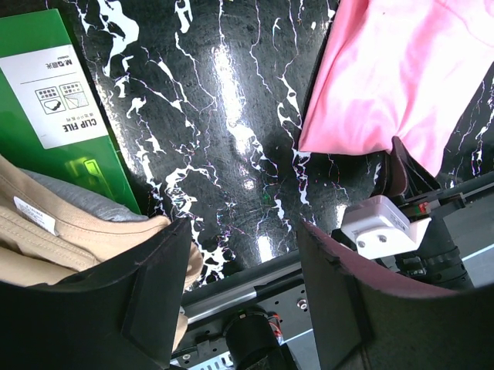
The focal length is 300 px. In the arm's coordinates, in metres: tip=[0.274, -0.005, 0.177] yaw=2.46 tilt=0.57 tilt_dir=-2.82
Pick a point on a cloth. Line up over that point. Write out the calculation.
Cloth: pixel (405, 63)
Where the gripper would land: (190, 144)
Gap right in the image ≈ 0.229 m
Gap up in the image ≈ 0.078 m
Image right, in the arm's axes = (cos(yaw), sin(yaw)) = (cos(2.46), sin(2.46)) = (-0.777, 0.630)
Image up, in the arm's axes = (-sin(yaw), cos(yaw)) = (-0.630, -0.777)
Move = gap right * image right + gap up * image up = 0.229 * (-0.777, 0.630) + 0.078 * (-0.630, -0.777) = (-0.227, 0.084) m
Goal = tip + move = (0.274, -0.005) + (-0.227, 0.084) = (0.047, 0.079) m
Distance to move = sqrt((-0.227)^2 + 0.084^2) = 0.242 m
Lined up before the move (within 0.02 m)? 0.242 >= 0.02, so no
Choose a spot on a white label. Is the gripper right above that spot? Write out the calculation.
White label: pixel (47, 79)
Where the gripper would land: (190, 144)
Gap right in the image ≈ -0.107 m
Gap up in the image ≈ 0.062 m
Image right, in the arm's axes = (cos(yaw), sin(yaw)) = (cos(2.46), sin(2.46)) = (-0.777, 0.630)
Image up, in the arm's axes = (-sin(yaw), cos(yaw)) = (-0.630, -0.777)
Move = gap right * image right + gap up * image up = -0.107 * (-0.777, 0.630) + 0.062 * (-0.630, -0.777) = (0.044, -0.116) m
Goal = tip + move = (0.274, -0.005) + (0.044, -0.116) = (0.318, -0.121) m
Distance to move = sqrt(0.044^2 + (-0.116)^2) = 0.124 m
Lined up (within 0.02 m)? 0.124 >= 0.02, so no
